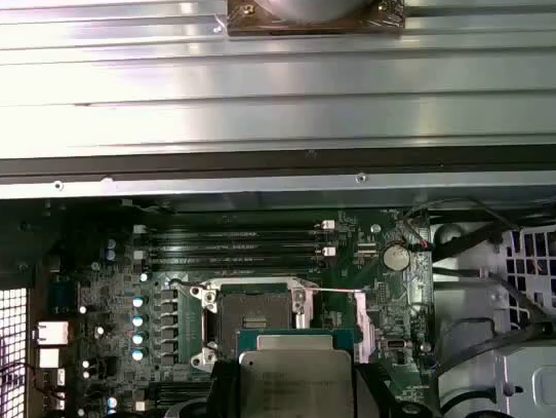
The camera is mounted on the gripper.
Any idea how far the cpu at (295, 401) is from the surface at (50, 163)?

0.147 m

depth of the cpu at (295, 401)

0.146 m

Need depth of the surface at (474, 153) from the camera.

0.184 m

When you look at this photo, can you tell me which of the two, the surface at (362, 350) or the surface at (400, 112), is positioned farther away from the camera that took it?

The surface at (400, 112)

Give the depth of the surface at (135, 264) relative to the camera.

0.308 m

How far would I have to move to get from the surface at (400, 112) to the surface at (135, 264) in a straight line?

0.260 m

